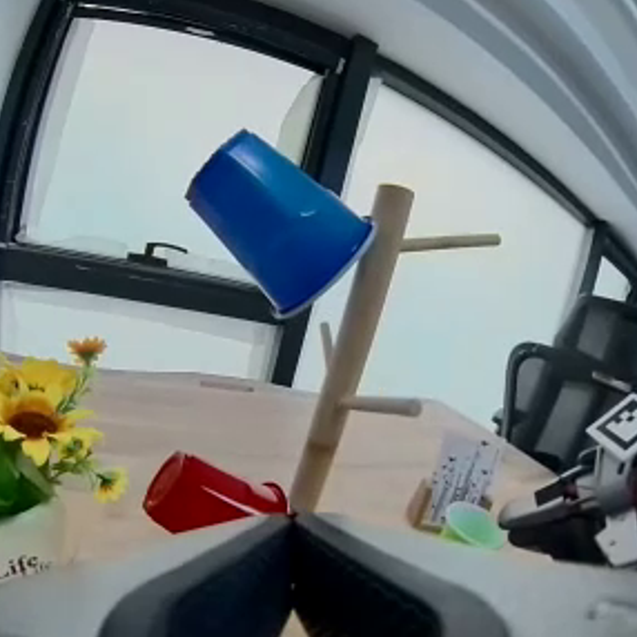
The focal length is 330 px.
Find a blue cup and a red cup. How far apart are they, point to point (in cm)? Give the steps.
Blue cup: at (277, 223), depth ≈ 14.1 cm
Red cup: at (203, 493), depth ≈ 19.0 cm
Difference in the image plane ≈ 15.0 cm
Depth difference = 19.0 - 14.1 = 4.9 cm
Straight-line distance = √(difference in the image plane² + depth difference²) = √(15.0² + 4.9²) = 15.8 cm
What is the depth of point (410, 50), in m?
0.805
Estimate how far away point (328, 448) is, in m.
0.205
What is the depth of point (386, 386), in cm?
128.8
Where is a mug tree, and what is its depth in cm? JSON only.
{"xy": [357, 321], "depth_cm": 18.5}
